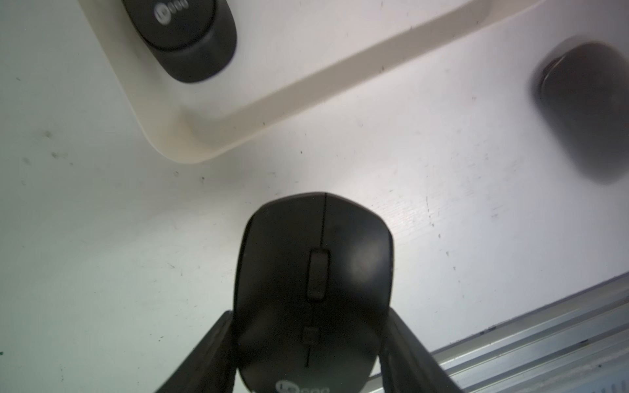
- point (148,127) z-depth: 13.5 centimetres
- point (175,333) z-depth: 20.3 centimetres
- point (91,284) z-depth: 19.2 centimetres
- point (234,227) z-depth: 18.8 centimetres
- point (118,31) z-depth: 13.9 centimetres
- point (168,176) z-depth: 17.8 centimetres
